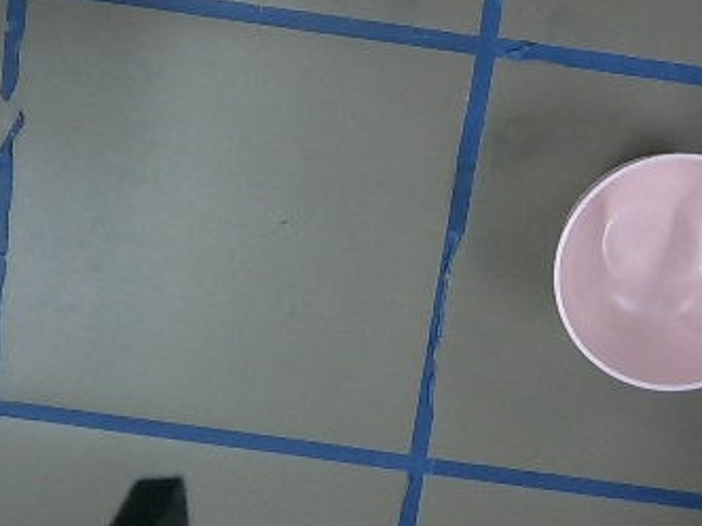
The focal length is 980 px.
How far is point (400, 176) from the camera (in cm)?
52.6
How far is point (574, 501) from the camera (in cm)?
56.2
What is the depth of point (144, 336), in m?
0.545
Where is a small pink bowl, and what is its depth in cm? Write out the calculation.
Position in the image: (679, 250)
Endpoints: (677, 155), (677, 389)
Size in pixels = 389 - 155 = 234 px
Physical size: about 11.8 cm
Distance = focal length * physical size / size in pixels = 980 * 11.8 / 234 = 49.4 cm
